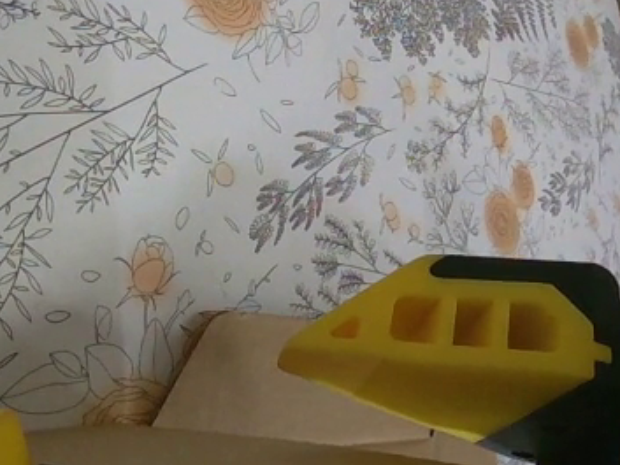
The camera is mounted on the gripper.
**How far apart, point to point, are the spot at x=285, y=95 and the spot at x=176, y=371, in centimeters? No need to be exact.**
12 centimeters.

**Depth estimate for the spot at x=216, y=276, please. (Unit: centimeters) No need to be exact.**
24 centimeters.

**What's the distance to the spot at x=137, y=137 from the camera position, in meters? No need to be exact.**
0.23 meters.

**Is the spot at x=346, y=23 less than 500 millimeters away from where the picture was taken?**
Yes.

